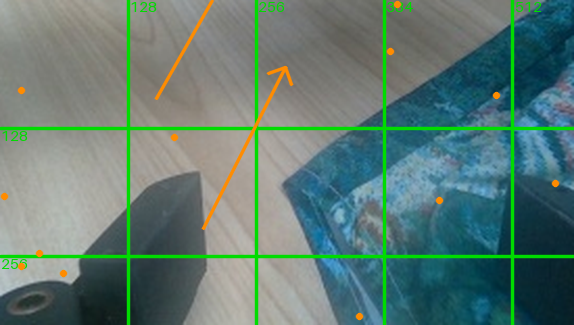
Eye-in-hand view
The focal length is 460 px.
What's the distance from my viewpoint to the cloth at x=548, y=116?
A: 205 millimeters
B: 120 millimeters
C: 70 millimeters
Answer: B
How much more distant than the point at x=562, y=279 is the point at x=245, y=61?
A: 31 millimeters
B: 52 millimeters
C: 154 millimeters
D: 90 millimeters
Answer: D
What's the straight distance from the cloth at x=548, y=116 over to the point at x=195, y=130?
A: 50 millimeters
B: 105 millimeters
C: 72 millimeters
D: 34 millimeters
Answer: B
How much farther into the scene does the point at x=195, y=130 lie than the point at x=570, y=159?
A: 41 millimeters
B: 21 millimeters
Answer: A
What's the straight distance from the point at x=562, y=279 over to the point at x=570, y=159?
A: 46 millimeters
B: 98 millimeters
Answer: A
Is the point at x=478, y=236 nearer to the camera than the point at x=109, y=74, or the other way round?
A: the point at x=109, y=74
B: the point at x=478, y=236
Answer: B
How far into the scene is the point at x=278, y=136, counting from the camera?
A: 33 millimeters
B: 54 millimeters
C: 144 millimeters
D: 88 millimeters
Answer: C
